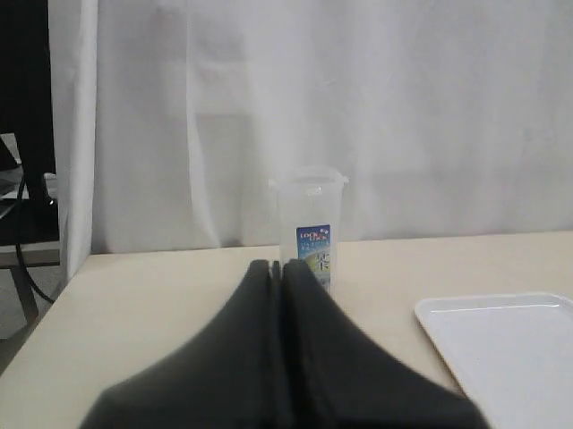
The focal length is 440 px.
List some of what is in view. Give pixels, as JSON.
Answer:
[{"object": "clear jug", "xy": [309, 210]}]

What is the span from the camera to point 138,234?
685 mm

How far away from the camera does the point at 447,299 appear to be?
534 mm

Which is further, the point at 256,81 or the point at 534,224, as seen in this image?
the point at 534,224

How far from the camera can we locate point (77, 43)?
22.09 inches

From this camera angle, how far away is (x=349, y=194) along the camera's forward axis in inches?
27.47

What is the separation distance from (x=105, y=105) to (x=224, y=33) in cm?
19.2

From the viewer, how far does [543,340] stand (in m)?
0.473

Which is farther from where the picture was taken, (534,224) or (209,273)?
(534,224)

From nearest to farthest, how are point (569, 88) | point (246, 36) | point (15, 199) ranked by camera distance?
point (246, 36)
point (569, 88)
point (15, 199)

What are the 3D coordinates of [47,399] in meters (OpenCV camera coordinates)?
(-0.217, 0.188, 0.407)

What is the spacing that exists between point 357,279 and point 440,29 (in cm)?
37.3

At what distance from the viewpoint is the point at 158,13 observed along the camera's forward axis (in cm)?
57.9

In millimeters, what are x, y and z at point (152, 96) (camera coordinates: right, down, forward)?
(-183, -135, 613)

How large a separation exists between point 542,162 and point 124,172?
2.133ft

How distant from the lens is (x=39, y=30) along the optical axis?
667 mm

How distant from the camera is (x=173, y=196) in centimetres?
66.5

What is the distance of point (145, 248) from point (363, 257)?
0.340 metres
